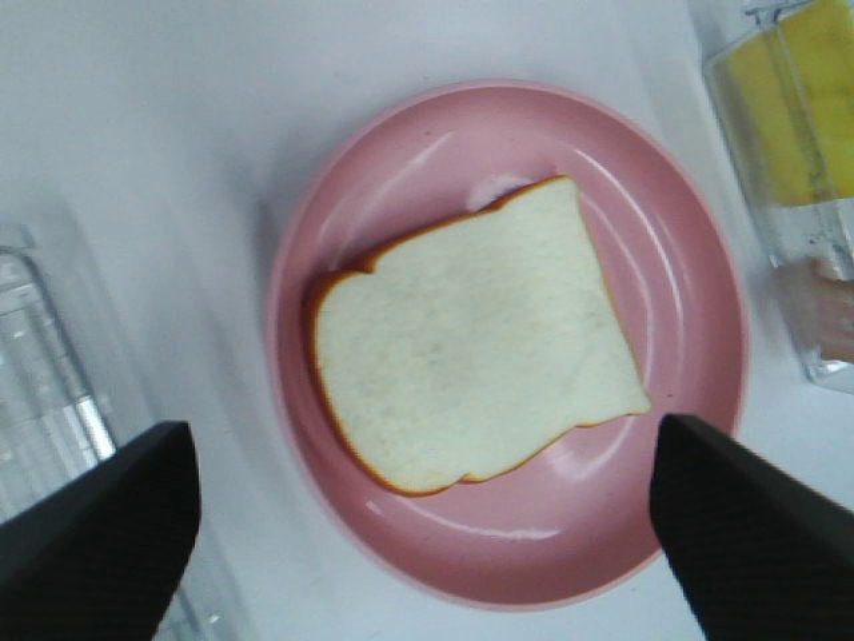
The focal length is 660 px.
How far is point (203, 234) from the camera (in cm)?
25.5
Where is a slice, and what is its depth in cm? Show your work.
Position in the image: (470, 341)
Opposite edges: (328, 406), (606, 292)
Apparent size = √((606 − 328)² + (406 − 292)²) = 300 px
True size ≈ 12.4 cm
Depth = focal length × true size ÷ apparent size = 660 × 12.4 ÷ 300 = 27.3 cm
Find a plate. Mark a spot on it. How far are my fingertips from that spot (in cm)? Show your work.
Where the fingertips would meet: at (424, 464), depth ≈ 12.1 cm
Plate: at (550, 533), depth ≈ 28.7 cm
Forward = object depth − fingertip depth = 28.7 − 12.1 = 16.6 cm
Right of the fingertips ≈ 5.5 cm
Down from the fingertips ≈ 7.3 cm
Total distance = √(forward² + right² + down²) = √(16.6² + 5.5² + 7.3²) = 18.9 cm
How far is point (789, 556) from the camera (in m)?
0.082
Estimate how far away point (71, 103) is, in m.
0.242
